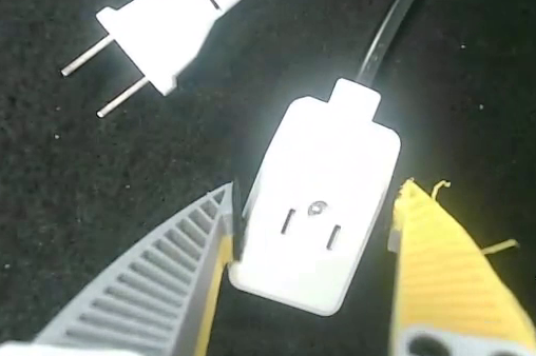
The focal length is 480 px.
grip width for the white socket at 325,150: 3.3 cm
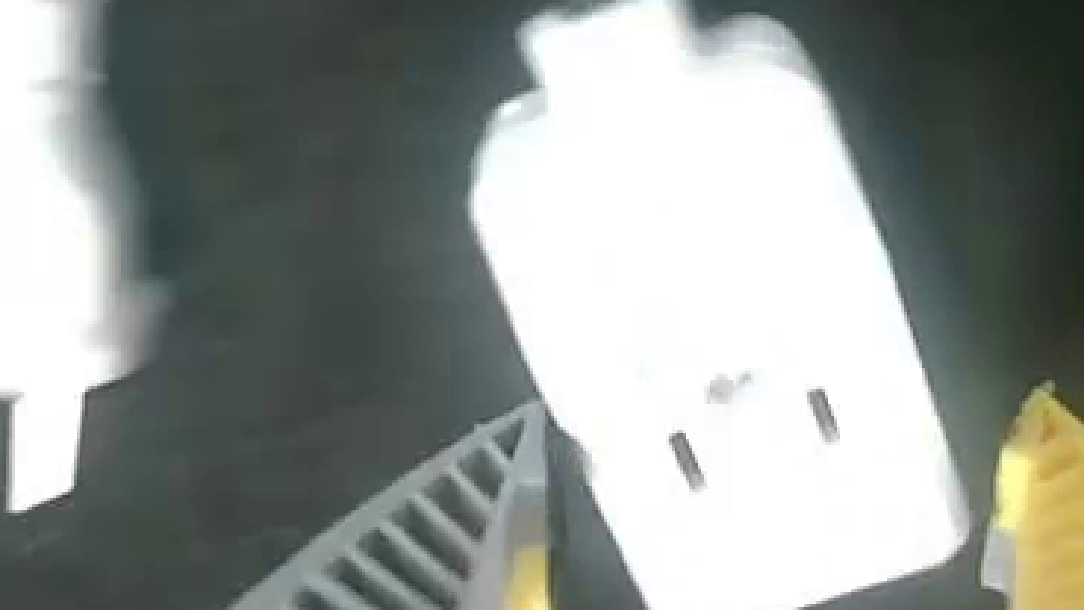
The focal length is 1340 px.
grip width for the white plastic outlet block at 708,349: 3.2 cm
